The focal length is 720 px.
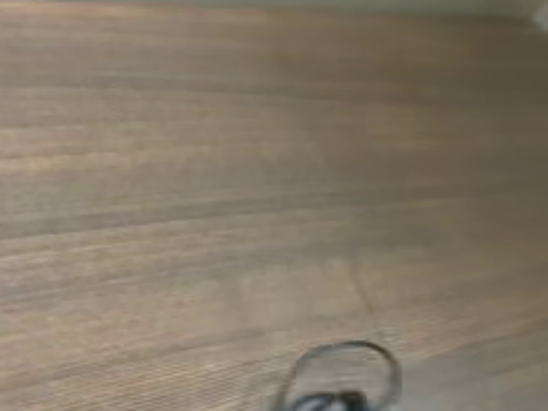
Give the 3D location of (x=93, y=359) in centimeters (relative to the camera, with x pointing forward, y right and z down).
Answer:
(43.1, -10.7, 9.2)

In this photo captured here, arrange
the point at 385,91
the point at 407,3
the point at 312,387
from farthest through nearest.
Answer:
1. the point at 407,3
2. the point at 385,91
3. the point at 312,387

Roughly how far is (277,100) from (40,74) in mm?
195

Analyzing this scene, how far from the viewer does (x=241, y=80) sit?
63.9cm

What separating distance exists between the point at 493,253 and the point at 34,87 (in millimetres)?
396

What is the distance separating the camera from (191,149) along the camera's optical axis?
0.567 metres

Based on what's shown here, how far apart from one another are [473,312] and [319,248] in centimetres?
13.8

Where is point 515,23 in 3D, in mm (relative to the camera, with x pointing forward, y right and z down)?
(902, 307, -230)

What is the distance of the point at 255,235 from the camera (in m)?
0.535

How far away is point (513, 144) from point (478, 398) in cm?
31.8

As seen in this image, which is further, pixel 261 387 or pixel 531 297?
pixel 531 297

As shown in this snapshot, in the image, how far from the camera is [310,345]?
1.609ft

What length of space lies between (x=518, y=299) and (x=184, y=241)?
11.34 inches

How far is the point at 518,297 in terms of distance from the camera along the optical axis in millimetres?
595

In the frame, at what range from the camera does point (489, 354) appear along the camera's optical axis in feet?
1.778

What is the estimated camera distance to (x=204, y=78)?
24.52 inches

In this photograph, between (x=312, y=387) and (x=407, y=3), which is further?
(x=407, y=3)

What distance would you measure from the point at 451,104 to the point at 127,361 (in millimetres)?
451

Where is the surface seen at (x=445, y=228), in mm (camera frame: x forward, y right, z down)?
(615, 150, 20)

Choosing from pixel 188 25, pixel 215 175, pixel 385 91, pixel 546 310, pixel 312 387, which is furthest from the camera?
pixel 385 91

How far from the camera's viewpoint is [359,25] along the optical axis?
0.764 meters

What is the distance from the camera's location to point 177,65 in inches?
24.52
